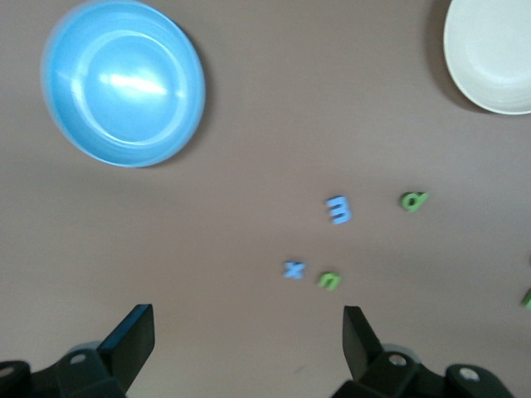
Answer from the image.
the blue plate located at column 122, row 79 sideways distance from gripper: Left 17.8 cm.
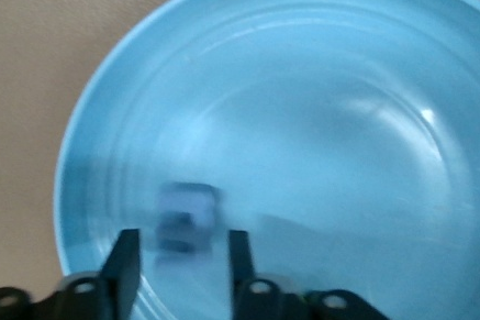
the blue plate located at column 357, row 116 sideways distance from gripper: Right 6.8 cm.
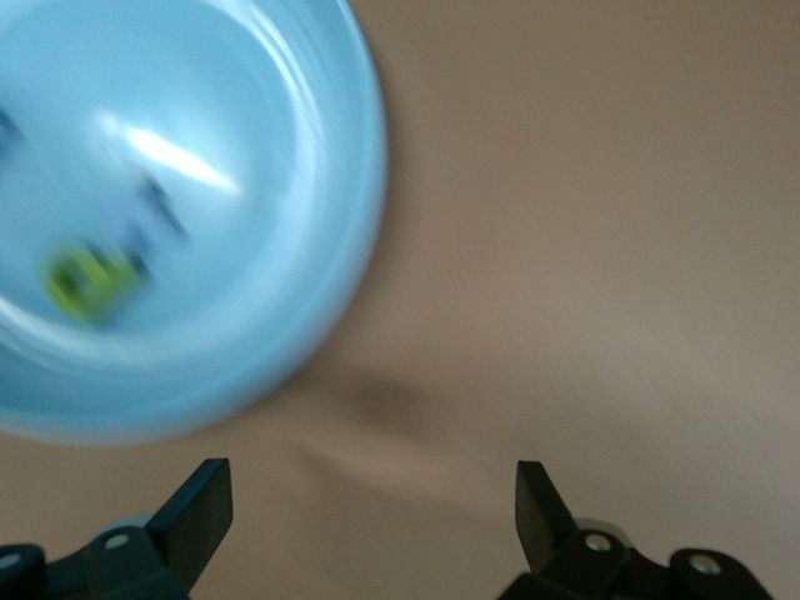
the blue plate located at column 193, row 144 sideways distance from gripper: Left 6.7 cm.
